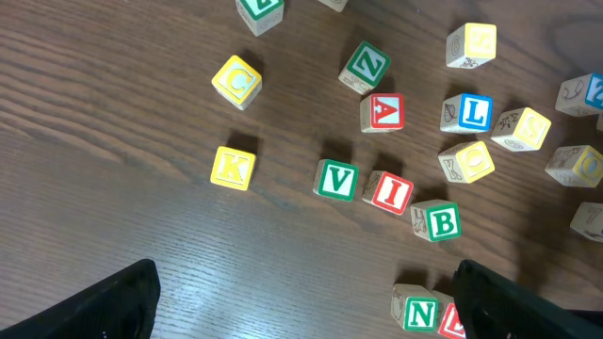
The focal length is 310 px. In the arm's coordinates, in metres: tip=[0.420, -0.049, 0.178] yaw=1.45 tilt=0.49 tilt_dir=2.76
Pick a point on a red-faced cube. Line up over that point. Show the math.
Red-faced cube: at (382, 106)
Going straight down, the gripper lands at: (274, 211)
Gap right in the image ~ 0.088 m
Gap up in the image ~ 0.090 m
Image right, in the arm's axes = (cos(yaw), sin(yaw)) = (cos(1.45), sin(1.45)) = (0.121, 0.993)
Image up, in the arm's axes = (-sin(yaw), cos(yaw)) = (-0.993, 0.121)
Move = gap right * image right + gap up * image up = 0.088 * (0.121, 0.993) + 0.090 * (-0.993, 0.121) = (-0.079, 0.098) m
Target = tip + move = (0.420, -0.049) + (-0.079, 0.098) = (0.341, 0.049) m
Length of the move = sqrt((-0.079)**2 + 0.098**2) = 0.126 m
Already lined up (within 0.02 m)? 0.126 >= 0.02, so no
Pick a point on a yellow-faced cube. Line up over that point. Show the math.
Yellow-faced cube: at (237, 79)
Going straight down, the gripper lands at: (274, 211)
Gap right in the image ~ -0.031 m
Gap up in the image ~ 0.108 m
Image right, in the arm's axes = (cos(yaw), sin(yaw)) = (cos(1.45), sin(1.45)) = (0.121, 0.993)
Image up, in the arm's axes = (-sin(yaw), cos(yaw)) = (-0.993, 0.121)
Move = gap right * image right + gap up * image up = -0.031 * (0.121, 0.993) + 0.108 * (-0.993, 0.121) = (-0.111, -0.018) m
Target = tip + move = (0.420, -0.049) + (-0.111, -0.018) = (0.309, -0.067) m
Length of the move = sqrt((-0.111)**2 + (-0.018)**2) = 0.112 m
Already lined up (within 0.02 m)? 0.112 >= 0.02, so no
